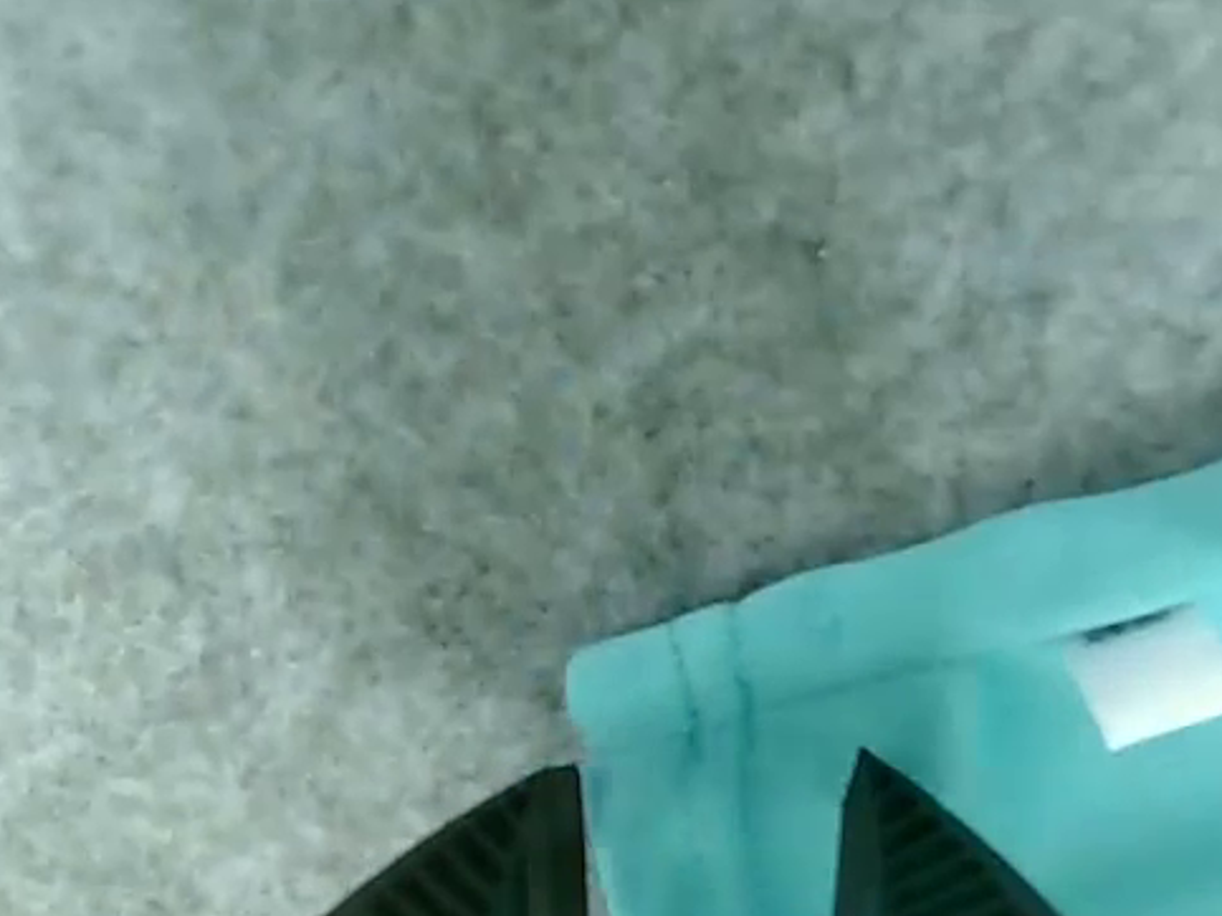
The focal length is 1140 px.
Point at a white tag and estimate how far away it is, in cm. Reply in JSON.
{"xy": [1154, 674], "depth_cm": 12.3}
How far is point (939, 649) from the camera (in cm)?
12.1
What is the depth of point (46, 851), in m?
0.145
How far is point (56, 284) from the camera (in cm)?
12.8
